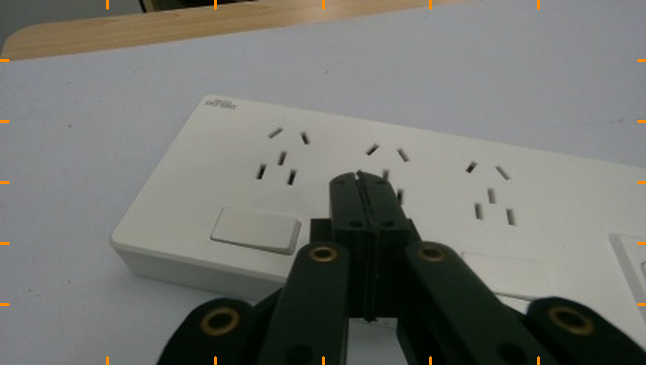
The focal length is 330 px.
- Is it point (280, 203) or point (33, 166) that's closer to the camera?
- point (280, 203)
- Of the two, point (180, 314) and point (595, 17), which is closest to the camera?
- point (180, 314)
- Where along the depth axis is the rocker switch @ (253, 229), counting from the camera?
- approximately 4.6 in
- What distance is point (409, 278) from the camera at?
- approximately 2.8 in
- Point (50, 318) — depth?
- approximately 4.7 in
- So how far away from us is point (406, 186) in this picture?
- approximately 5.3 in
